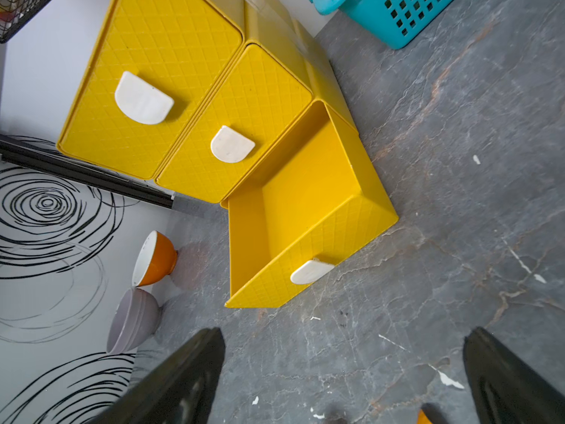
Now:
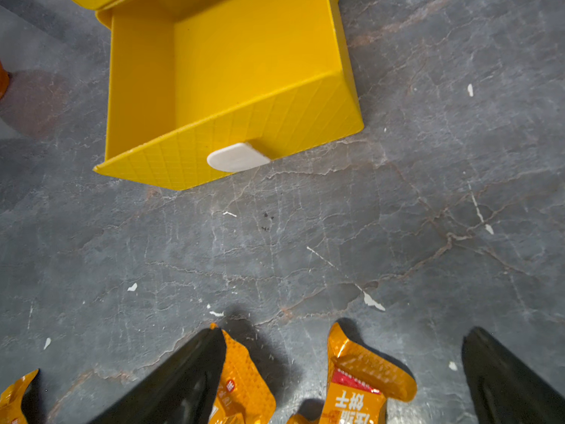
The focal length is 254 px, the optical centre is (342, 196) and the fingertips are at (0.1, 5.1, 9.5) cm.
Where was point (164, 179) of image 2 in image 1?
[267, 300]
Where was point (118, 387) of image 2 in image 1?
out of view
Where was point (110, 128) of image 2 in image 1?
[231, 271]
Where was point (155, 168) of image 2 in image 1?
[260, 294]
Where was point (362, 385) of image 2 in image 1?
out of view
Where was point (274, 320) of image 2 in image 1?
[366, 415]
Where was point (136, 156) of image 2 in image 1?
[247, 288]
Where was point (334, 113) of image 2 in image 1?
[368, 217]
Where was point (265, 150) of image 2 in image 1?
[329, 259]
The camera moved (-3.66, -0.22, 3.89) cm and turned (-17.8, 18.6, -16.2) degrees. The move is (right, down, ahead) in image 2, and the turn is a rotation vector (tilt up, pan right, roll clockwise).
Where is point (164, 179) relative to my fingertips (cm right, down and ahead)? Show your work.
In image 1: (267, 300)
Lens distortion: small
Corrected for the turn = (267, 300) rotated by (17.8, -18.6, 16.2) degrees = (154, 187)
Shift in x = 154 - 164 = -10 px
Pixels from centre = 154 - 342 = -188 px
Depth = (focal length * move right - pixels from centre * move ahead) / shift = (254 * (-3.66) - (-188) * 3.89) / (-10) = (-929.64 - (-731.32)) / (-10) = -198.32 / (-10) = 19.8 cm
Right of the camera = (x - centre x) * depth / focal length = (164 - 342) * 19.8 / 254 = -13.9 cm
Down from the camera = (y - centre y) * depth / focal length = (179 - 196) * 19.8 / 254 = -1.3 cm
From the fingertips = (right, down, depth) - fingertips = (-13.9, -1.3, 19.8) - (0.1, 5.1, 9.5) = (-14.0, -6.4, 10.3) cm
Is that point where the fingertips would close? no
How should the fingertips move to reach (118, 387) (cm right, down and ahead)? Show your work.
In image 1: out of view, so can't triangulate
Estimated depth ≈ 21.4 cm
Right of the camera ≈ -19.0 cm
Down from the camera ≈ 15.1 cm
From the fingertips = (right, down, depth) - fingertips = (-19.0, 15.1, 21.4) - (0.1, 5.1, 9.5) = (-19.1, 10.0, 11.9) cm
Is that point where the fingertips would close? no
